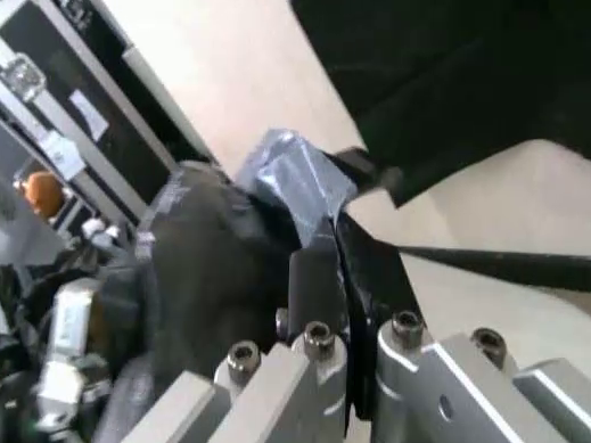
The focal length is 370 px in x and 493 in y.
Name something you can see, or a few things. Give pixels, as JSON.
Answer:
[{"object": "bag", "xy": [295, 185]}]

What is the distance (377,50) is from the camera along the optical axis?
38.2cm

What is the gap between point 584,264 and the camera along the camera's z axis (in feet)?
1.560

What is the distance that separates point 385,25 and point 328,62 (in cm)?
6.6

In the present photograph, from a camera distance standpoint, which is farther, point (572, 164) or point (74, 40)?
point (74, 40)

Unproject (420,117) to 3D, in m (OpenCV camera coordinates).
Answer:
(0.140, -0.087, 0.418)

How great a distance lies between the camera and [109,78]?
1.098 meters

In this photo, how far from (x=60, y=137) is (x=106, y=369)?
97.3 centimetres

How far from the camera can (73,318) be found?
28.7cm

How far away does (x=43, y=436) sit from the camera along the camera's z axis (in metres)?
0.278

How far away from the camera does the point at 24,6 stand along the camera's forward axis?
0.982 metres

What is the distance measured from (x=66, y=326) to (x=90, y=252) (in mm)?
649

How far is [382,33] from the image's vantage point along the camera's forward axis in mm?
370

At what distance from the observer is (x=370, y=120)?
1.423ft

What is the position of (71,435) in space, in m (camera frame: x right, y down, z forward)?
(-0.172, 0.123, 0.279)

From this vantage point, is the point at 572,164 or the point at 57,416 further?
the point at 572,164

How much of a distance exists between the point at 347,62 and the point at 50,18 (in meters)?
0.990

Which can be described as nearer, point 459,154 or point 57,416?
point 57,416
